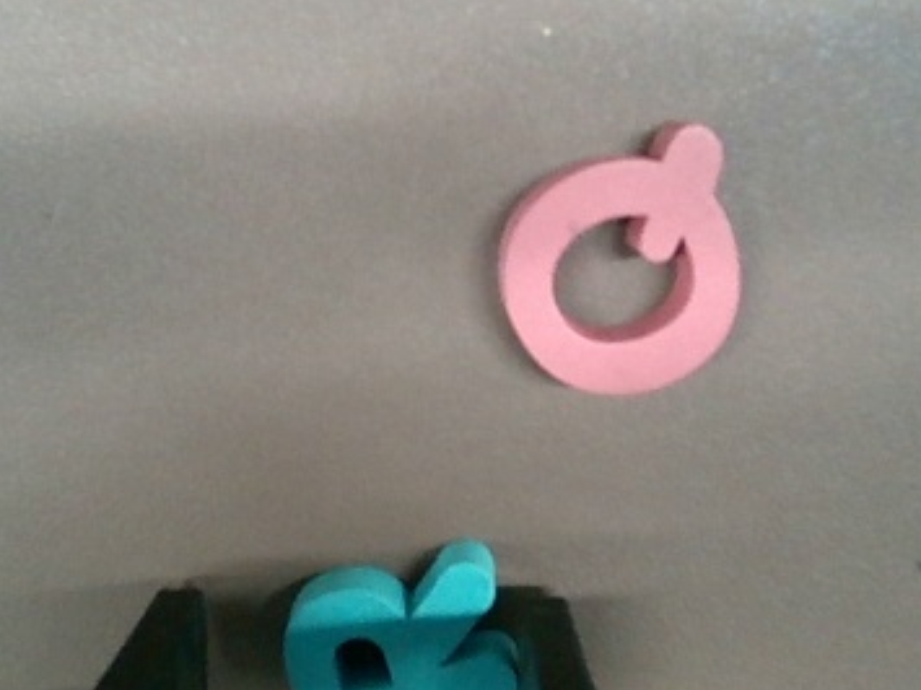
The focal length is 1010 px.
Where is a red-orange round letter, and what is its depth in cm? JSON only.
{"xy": [623, 278], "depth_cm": 14.3}
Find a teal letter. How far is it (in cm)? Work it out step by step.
Location: (395, 647)
Edges: (285, 668), (477, 626)
Size in the image = √((477 − 285)² + (668 − 626)²) = 197 px
Physical size ≈ 2.9 cm
Distance = focal length × physical size ÷ size in the image = 1010 × 2.9 ÷ 197 = 14.9 cm
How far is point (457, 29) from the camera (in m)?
0.135
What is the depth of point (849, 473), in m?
0.150
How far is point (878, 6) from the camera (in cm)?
13.4
